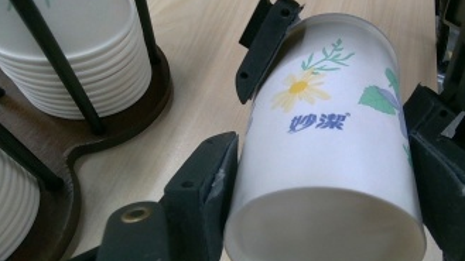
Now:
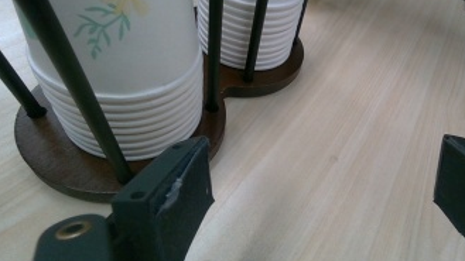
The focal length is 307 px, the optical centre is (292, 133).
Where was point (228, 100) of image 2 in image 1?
[82, 160]
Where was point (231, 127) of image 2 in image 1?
[90, 195]
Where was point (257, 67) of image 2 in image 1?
[105, 112]
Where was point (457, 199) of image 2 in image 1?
on the gripper
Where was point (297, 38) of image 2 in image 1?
[158, 55]
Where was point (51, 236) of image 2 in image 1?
on the gripper
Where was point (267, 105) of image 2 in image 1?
[134, 150]
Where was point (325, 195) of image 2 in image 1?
hidden
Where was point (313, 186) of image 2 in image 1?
hidden
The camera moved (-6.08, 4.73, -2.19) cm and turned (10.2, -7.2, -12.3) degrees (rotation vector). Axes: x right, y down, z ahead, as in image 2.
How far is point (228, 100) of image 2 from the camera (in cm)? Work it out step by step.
Match in image 1: (82, 160)
Lens distortion: small
Corrected for the turn = (82, 160) rotated by (-10.2, 7.2, 12.3) degrees = (125, 172)
Disparity in x = 125 − 228 = -103 px
Pixels from centre = 125 − 292 = -167 px
Depth = (focal length × move right − pixels from centre × move ahead) / disparity = (307 × (-6.08) − (-167) × (-2.19)) / (-103) = (-1866.56 − 365.73) / (-103) = -2232.29 / (-103) = 21.7 cm
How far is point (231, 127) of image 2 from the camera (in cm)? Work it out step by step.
Match in image 1: (90, 195)
Lens distortion: small
Corrected for the turn = (90, 195) rotated by (-10.2, 7.2, 12.3) degrees = (121, 207)
Disparity in x = 121 − 231 = -110 px
Pixels from centre = 121 − 292 = -171 px
Depth = (focal length × move right − pixels from centre × move ahead) / disparity = (307 × (-6.08) − (-171) × (-2.19)) / (-110) = (-1866.56 − 374.49) / (-110) = -2241.05 / (-110) = 20.4 cm
